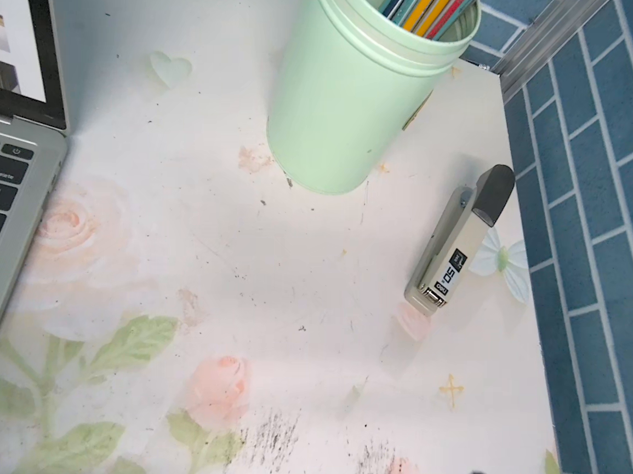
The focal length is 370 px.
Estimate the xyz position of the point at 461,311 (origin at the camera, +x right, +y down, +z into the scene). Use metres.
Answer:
(0.144, 0.069, 0.353)

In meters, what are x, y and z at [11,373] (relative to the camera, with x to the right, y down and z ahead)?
(-0.185, 0.079, 0.226)

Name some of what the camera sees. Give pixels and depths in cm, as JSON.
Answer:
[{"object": "mint pencil cup", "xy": [347, 100], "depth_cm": 26.1}, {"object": "grey stapler", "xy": [455, 241], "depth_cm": 32.6}]

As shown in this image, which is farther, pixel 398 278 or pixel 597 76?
pixel 597 76

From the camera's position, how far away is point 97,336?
0.810ft

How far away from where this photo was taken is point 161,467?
22.8 cm

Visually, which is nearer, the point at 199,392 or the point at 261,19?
the point at 199,392

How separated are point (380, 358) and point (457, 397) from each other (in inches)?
3.24

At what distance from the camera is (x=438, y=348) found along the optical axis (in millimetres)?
328

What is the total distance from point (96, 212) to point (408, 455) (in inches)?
11.63

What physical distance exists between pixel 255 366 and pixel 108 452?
10.3 centimetres

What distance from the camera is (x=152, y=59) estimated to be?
0.346 meters

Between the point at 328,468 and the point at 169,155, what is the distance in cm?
26.2

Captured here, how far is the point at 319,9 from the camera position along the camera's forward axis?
0.777ft

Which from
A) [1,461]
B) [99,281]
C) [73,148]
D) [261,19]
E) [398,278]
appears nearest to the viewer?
[1,461]

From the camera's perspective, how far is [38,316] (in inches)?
9.51

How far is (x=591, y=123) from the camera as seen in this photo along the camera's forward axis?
426 mm

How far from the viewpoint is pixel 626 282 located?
1.159 feet
